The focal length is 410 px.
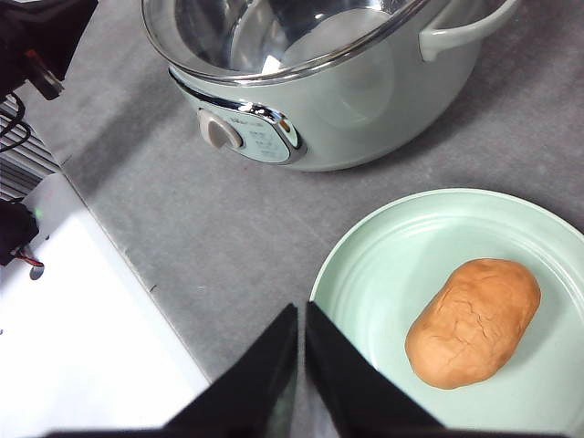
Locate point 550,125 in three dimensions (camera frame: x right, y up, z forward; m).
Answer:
(0.190, 0.070, 0.315)

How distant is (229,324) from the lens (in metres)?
0.346

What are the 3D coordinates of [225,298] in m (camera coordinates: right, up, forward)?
(-0.064, -0.070, 0.355)

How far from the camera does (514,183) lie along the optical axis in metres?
0.309

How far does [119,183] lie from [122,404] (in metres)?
0.222

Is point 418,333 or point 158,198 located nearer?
point 418,333

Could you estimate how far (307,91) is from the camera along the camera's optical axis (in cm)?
25.1

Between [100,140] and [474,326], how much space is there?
43.9 cm

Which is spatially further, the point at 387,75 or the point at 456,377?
the point at 387,75

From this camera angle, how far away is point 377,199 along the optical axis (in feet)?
1.119

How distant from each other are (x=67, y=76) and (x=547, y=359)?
61.4 cm

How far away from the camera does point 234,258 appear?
1.202 ft

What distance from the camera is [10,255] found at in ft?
1.476

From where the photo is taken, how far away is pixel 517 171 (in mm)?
311

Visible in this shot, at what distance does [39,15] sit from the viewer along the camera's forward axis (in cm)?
32.9

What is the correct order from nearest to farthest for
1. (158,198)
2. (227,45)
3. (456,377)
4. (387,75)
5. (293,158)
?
(456,377) < (387,75) < (293,158) < (227,45) < (158,198)

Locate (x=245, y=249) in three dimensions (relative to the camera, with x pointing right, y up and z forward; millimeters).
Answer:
(-49, -28, 366)

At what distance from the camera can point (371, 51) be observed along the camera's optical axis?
23.5 cm

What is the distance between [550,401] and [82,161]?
49.6 centimetres

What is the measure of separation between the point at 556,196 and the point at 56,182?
1.649ft

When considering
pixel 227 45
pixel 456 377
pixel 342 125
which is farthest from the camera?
pixel 227 45

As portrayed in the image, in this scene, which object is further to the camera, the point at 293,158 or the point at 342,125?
the point at 293,158

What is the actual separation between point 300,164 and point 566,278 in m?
0.199
